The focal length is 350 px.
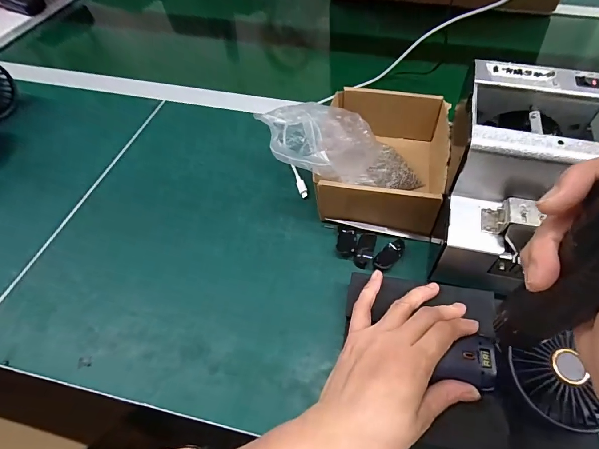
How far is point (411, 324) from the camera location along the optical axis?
27.1 centimetres

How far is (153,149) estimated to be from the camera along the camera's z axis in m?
0.54

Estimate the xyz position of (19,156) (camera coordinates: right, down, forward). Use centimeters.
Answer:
(-39.2, -9.7, 54.7)

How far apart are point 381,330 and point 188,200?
30.6cm

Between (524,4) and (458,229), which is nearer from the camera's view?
(458,229)

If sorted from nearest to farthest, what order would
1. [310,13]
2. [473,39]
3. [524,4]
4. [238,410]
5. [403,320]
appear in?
[403,320] → [238,410] → [524,4] → [473,39] → [310,13]

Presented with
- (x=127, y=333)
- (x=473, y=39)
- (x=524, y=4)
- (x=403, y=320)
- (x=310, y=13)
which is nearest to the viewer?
(x=403, y=320)

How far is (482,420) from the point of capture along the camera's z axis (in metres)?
0.26

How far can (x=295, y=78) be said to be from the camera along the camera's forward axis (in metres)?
1.47

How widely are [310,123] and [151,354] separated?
276 millimetres

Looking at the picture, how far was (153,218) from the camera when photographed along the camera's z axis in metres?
0.47

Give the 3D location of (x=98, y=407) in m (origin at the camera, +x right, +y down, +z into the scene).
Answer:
(-0.330, 0.306, 0.627)

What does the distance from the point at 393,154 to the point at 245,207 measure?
0.654 ft

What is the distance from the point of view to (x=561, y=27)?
0.68m

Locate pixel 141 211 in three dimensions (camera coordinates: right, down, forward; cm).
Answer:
(-20.0, -1.7, 47.8)

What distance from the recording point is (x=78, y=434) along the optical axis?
0.61m

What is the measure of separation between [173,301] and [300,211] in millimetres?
172

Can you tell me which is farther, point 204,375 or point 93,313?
point 93,313

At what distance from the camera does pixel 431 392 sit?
25.4cm

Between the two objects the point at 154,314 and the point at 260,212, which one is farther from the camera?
the point at 260,212

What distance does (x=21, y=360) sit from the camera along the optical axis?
38.1cm

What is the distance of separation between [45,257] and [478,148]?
0.50 metres

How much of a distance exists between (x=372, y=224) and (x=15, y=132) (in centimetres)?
54.5
